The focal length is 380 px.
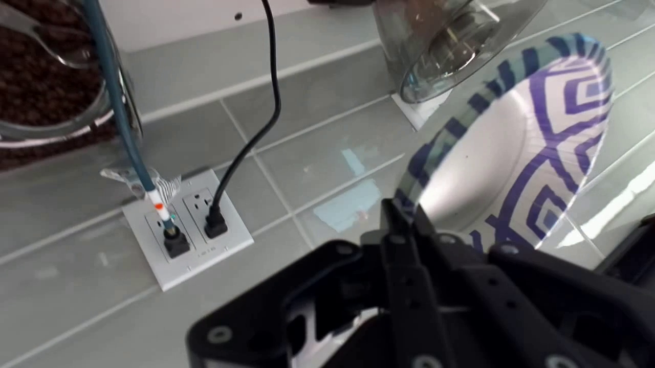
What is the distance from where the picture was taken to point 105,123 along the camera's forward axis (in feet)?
1.372

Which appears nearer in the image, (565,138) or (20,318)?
(565,138)

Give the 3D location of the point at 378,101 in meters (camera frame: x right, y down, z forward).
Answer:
(0.079, -0.138, 0.619)

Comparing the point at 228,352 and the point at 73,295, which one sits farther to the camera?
the point at 73,295

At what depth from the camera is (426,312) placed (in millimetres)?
85

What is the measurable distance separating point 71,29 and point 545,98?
1.262 feet

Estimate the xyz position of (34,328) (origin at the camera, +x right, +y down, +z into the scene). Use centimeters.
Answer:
(-30.3, 14.7, 38.4)

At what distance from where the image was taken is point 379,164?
22.38 inches

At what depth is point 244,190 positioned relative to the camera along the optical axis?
0.501 metres

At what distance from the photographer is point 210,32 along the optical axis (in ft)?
1.874

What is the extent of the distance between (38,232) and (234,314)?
0.447 metres

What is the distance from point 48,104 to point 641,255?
0.822m

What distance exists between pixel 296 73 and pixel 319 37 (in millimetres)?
87

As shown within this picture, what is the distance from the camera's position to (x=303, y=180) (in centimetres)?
52.7

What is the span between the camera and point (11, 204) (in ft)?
1.388

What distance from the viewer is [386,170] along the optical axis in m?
0.567

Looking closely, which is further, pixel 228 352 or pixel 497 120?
pixel 497 120
